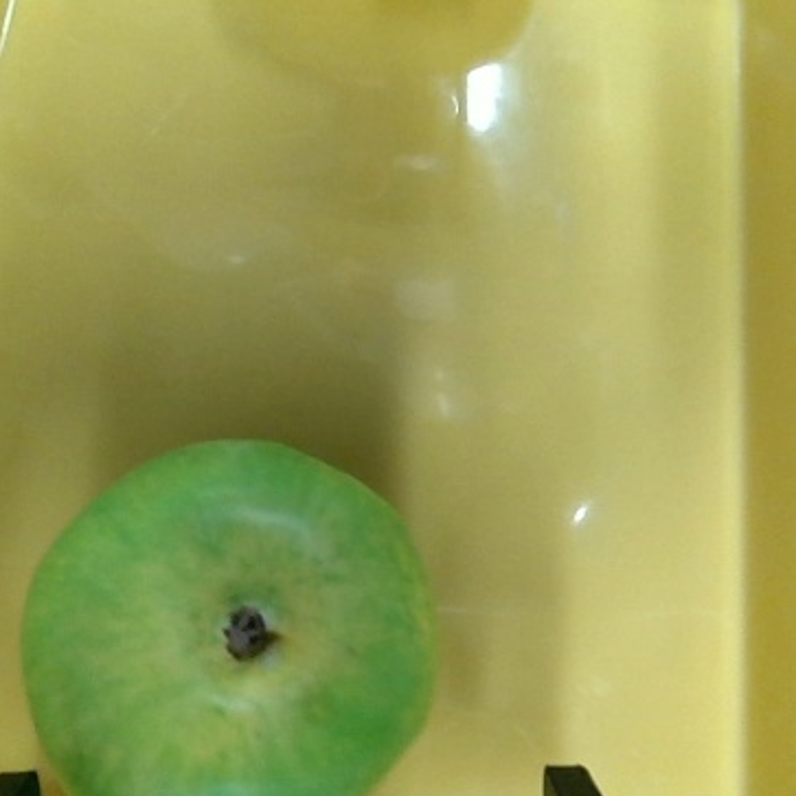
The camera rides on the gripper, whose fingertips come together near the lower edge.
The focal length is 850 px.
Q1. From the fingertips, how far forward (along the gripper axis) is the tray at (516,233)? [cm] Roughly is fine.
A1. 8 centimetres

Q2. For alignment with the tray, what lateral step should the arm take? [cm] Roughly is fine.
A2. right 6 centimetres

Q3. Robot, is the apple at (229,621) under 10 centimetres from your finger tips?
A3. yes

